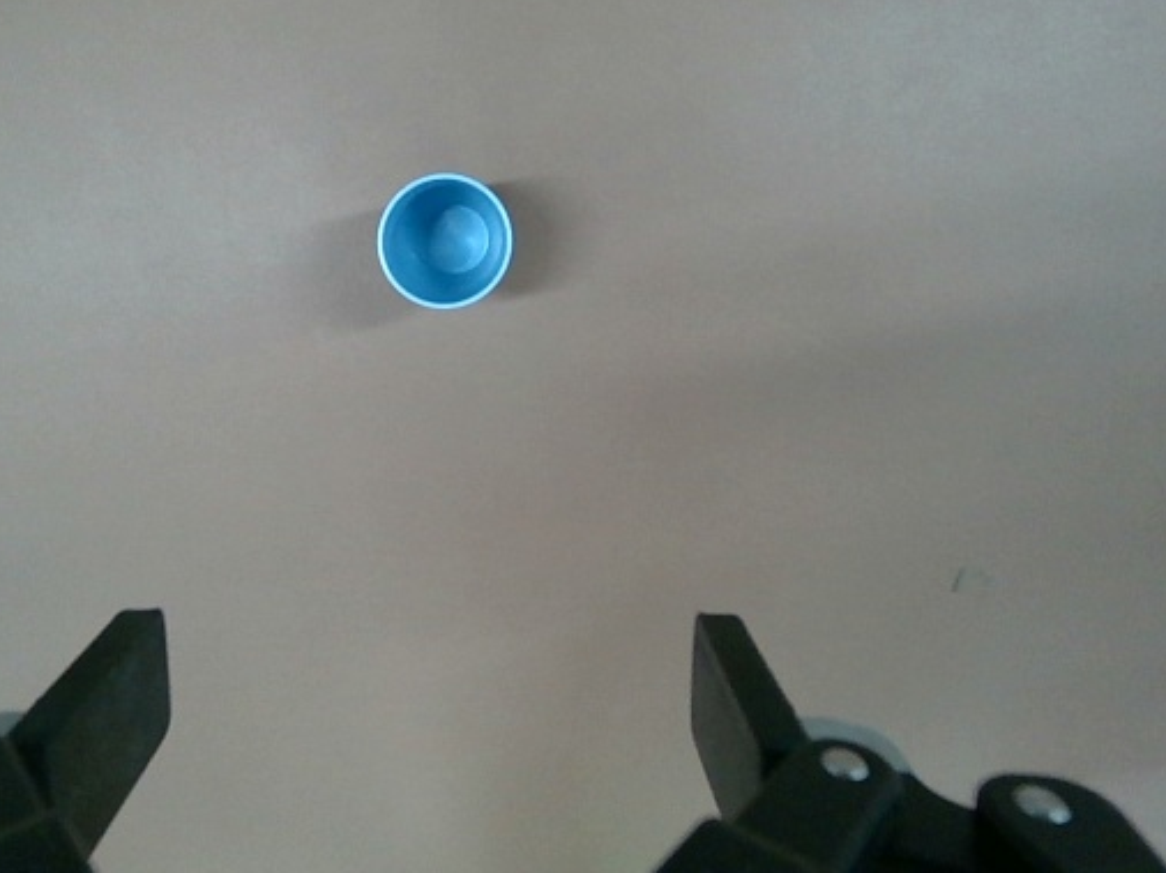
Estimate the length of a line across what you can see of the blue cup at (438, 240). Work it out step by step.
Real span ≈ 8.3 cm
Edge pixels: (379, 240), (512, 240)
Span in the image = 512 - 379 = 133 px
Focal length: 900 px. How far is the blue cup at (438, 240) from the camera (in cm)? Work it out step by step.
Depth = focal length * real span / span in the image = 900 * 8.3 / 133 = 56.2 cm
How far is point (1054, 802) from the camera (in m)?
0.094
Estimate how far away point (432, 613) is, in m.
0.645
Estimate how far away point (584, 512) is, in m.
0.635
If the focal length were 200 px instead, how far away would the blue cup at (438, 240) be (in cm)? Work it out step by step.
Depth = focal length * real span / span in the image = 200 * 8.3 / 133 = 12.5 cm
